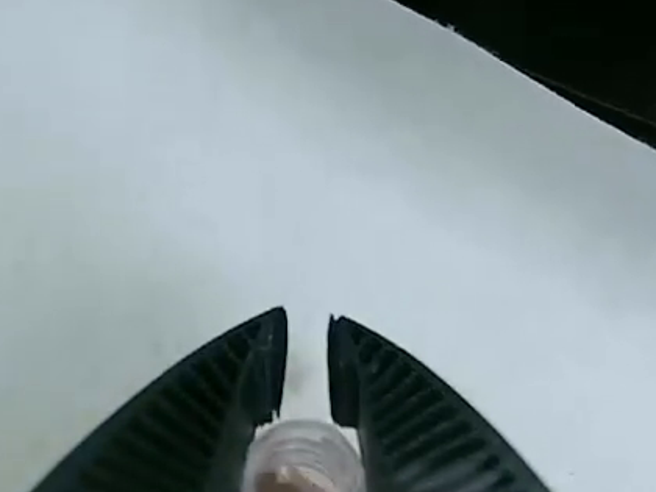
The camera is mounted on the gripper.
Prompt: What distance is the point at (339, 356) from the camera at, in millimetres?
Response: The point at (339, 356) sits about 133 mm away.

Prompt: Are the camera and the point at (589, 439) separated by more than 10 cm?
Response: Yes

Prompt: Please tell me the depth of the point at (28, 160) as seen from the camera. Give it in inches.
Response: The camera is 11.2 in from the point at (28, 160).

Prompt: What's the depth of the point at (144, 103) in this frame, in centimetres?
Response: 31.6 cm from the camera.

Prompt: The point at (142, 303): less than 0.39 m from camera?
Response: Yes

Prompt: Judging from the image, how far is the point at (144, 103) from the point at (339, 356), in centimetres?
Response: roughly 21.8 cm

